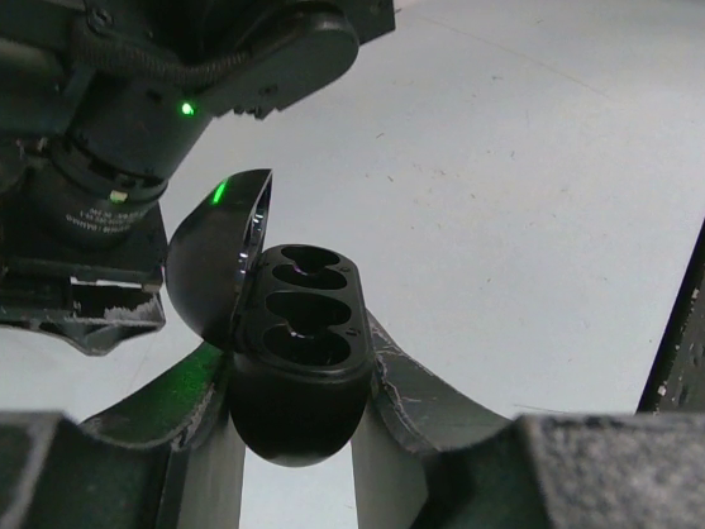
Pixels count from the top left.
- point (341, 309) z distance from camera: 12.0cm
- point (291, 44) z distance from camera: 16.1cm
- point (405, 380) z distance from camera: 9.4cm
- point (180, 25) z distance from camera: 17.5cm
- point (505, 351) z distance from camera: 38.2cm
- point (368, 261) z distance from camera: 39.4cm
